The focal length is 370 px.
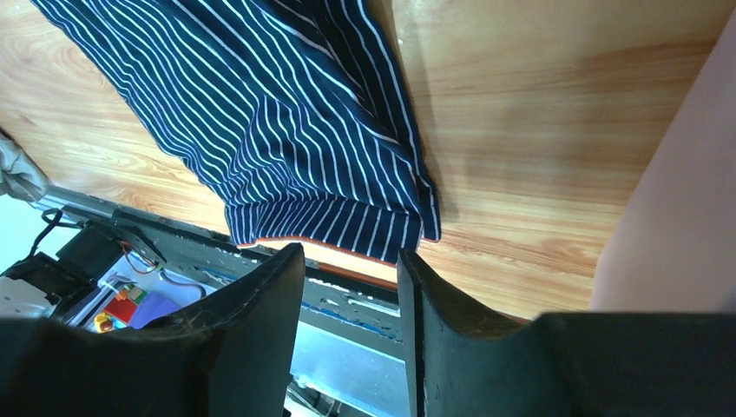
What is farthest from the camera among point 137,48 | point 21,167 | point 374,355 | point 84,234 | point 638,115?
point 84,234

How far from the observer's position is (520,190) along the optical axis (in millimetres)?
150

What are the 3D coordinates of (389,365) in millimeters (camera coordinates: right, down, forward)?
(28, 177, 415)

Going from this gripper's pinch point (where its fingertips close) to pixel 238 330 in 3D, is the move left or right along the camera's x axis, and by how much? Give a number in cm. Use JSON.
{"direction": "left", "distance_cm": 1.9}

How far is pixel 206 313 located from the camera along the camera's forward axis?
80 millimetres

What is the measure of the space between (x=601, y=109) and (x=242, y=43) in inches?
5.15

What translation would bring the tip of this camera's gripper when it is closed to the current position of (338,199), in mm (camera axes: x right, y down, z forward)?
(-6, -21, 34)

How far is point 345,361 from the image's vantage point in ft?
1.632

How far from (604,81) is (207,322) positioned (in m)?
0.120

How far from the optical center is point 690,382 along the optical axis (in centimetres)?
3.0

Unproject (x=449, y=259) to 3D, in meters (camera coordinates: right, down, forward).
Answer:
(0.048, 0.030, 0.209)

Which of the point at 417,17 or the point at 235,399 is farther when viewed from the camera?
the point at 417,17

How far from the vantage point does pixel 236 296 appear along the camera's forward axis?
9.2 centimetres

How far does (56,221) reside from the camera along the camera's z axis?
0.487 m

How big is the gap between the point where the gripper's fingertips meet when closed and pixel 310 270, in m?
0.198

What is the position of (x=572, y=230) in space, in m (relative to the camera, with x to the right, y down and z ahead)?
(0.086, 0.010, 0.153)

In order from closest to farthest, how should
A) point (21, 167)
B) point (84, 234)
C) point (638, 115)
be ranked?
point (638, 115) → point (21, 167) → point (84, 234)

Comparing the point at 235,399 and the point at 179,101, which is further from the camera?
the point at 179,101

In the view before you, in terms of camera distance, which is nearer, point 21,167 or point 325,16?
point 325,16

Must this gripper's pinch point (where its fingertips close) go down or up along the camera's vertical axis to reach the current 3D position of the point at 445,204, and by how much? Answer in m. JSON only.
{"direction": "up", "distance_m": 0.019}

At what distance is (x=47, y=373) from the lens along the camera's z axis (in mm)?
34

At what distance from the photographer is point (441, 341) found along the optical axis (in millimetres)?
62

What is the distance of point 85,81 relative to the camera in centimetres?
24.2

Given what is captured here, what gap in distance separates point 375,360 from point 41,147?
433 mm

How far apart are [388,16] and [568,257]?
5.02 inches

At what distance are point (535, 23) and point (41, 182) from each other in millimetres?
597

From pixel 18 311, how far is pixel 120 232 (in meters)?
0.128
